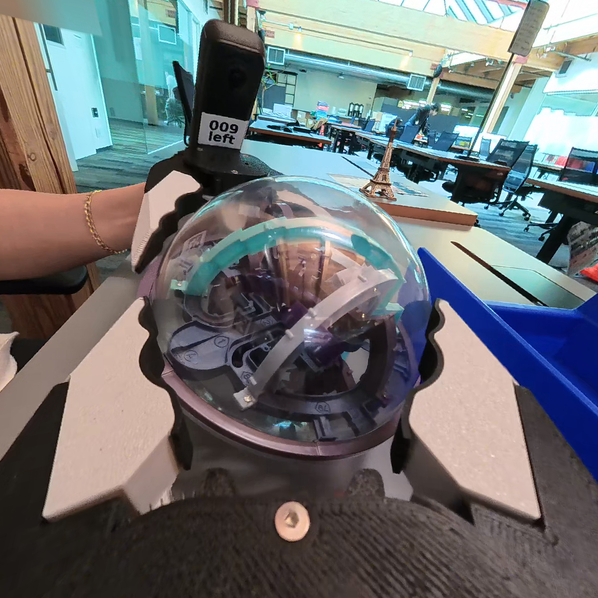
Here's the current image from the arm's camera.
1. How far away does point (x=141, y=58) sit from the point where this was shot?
Looks like 461 cm.
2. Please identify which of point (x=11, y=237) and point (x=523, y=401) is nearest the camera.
Point (x=523, y=401) sits closer.
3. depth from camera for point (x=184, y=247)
It's roughly 13 cm from the lens.
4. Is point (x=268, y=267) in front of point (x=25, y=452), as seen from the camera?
No
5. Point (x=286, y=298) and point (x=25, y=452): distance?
Roughly 9 cm in a straight line.
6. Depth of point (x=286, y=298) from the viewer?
It's 12 cm away.
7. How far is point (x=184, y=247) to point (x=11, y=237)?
That's roughly 30 cm.
